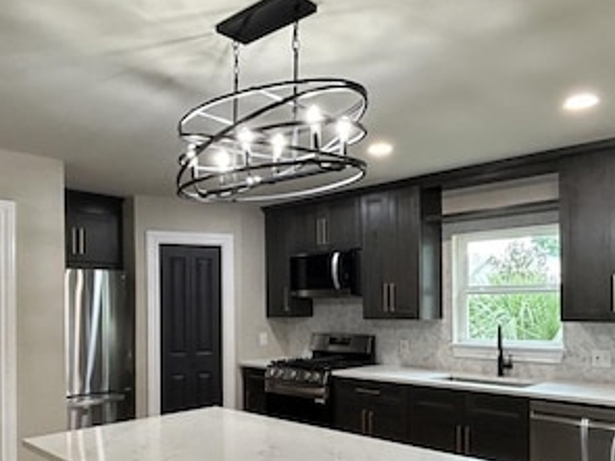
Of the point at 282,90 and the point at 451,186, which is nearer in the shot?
the point at 282,90

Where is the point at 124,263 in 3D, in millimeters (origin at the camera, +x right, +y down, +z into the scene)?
(-1640, 337, 5327)

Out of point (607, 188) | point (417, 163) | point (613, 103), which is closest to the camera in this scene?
point (613, 103)

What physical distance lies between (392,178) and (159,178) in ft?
6.03

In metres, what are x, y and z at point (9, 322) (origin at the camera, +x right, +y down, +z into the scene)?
(-1.94, 0.63, 3.85)

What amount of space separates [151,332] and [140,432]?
2.70m

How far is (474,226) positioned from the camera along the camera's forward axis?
4528 millimetres

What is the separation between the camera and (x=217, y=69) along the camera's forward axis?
2597mm

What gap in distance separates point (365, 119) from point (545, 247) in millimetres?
1802

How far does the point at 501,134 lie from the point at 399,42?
4.81 feet

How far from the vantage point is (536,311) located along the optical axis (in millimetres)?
4076

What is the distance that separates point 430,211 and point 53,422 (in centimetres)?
323

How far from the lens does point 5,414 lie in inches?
148

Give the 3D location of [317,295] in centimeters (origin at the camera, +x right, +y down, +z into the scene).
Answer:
(11, 63, 534)

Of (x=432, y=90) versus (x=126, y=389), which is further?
(x=126, y=389)

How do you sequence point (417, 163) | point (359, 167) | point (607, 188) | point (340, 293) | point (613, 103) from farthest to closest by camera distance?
1. point (340, 293)
2. point (417, 163)
3. point (607, 188)
4. point (613, 103)
5. point (359, 167)

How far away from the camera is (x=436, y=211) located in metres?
4.69

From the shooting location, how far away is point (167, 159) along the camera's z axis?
4.10 metres

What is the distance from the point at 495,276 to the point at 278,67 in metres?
2.61

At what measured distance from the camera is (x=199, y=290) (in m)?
5.46

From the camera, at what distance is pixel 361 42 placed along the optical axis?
2311mm

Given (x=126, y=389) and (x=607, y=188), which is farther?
(x=126, y=389)

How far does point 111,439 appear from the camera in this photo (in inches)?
92.8
